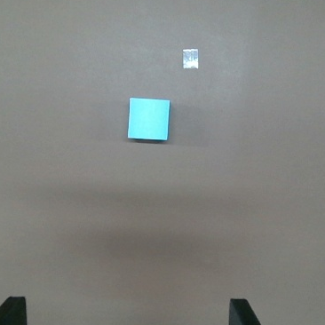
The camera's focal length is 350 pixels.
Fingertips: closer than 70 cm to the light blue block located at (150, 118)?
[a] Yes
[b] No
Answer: a
